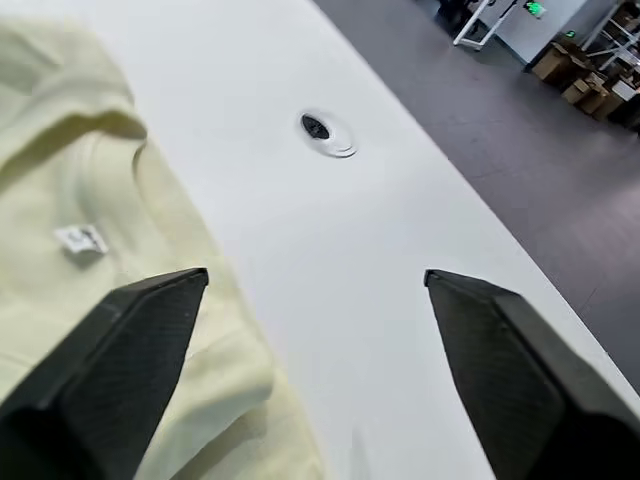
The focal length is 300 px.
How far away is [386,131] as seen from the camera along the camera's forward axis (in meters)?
0.331

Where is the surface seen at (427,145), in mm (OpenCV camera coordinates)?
(121, -129, 349)

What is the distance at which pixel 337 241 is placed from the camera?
0.726 feet

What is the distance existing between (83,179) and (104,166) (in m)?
0.015

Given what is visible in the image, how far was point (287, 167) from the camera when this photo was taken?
24.0 centimetres

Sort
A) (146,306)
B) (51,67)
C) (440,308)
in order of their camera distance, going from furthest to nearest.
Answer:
(51,67), (440,308), (146,306)

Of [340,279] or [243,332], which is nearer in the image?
[243,332]

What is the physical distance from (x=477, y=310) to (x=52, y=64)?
28.3 cm

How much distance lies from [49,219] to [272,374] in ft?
0.419

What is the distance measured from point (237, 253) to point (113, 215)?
64 millimetres

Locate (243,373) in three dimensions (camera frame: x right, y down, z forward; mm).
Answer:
(-35, 51, 134)

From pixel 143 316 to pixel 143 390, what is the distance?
0.017 metres

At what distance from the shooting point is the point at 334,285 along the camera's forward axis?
20.0 centimetres

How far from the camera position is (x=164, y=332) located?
0.077 meters

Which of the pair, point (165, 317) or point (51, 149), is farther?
point (51, 149)

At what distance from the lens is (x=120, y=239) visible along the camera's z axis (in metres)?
0.150

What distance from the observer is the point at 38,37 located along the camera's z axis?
20.5 centimetres

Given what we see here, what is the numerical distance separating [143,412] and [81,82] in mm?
226

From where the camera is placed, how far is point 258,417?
13.9 cm

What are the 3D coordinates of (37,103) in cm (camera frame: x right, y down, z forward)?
(-16.7, -9.0, 17.5)

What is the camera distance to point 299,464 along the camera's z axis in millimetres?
137

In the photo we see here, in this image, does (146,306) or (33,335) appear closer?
(146,306)

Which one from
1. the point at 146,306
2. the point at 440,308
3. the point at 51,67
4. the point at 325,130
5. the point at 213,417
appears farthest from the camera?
the point at 325,130
